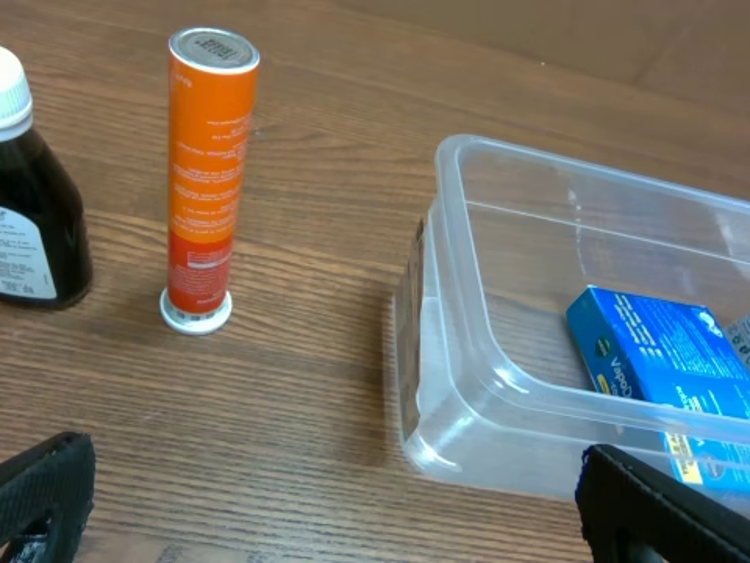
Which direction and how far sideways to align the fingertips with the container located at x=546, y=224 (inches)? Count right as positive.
4
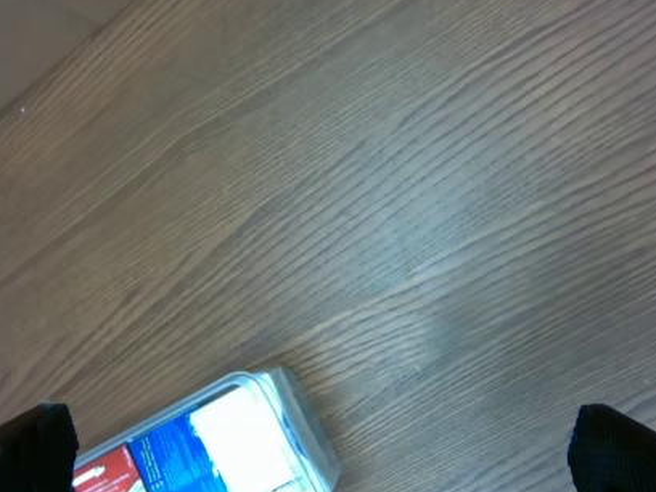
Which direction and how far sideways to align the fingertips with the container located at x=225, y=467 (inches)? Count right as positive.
-3
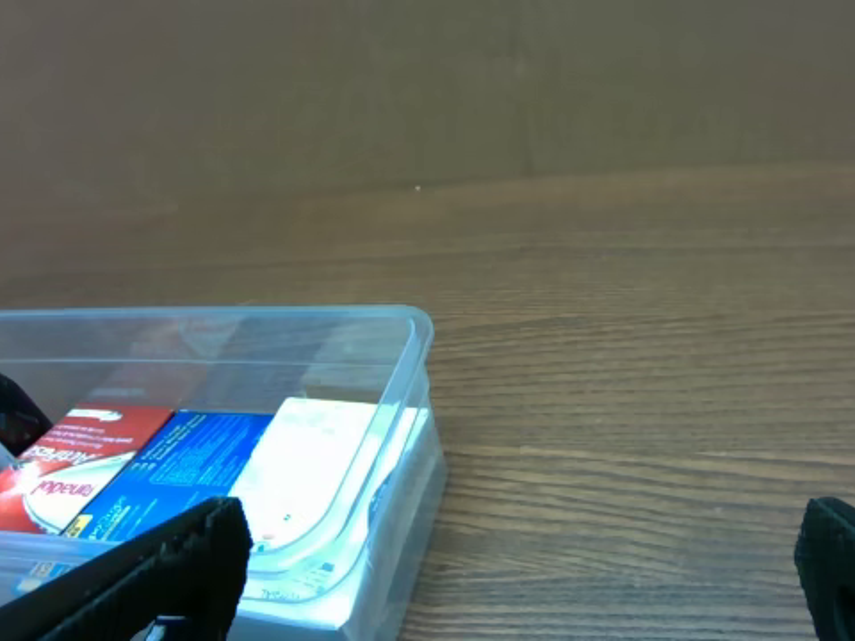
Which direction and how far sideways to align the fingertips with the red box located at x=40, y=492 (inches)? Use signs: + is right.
-10
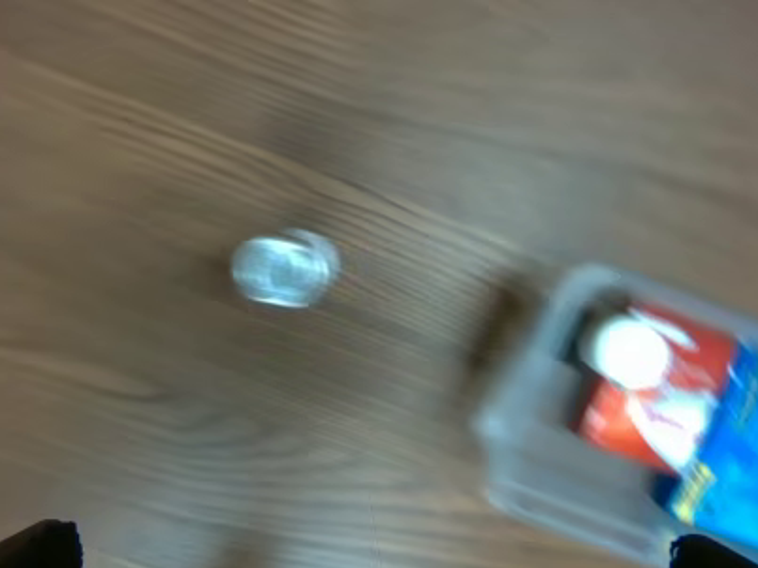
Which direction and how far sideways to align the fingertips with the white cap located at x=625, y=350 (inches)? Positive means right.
5
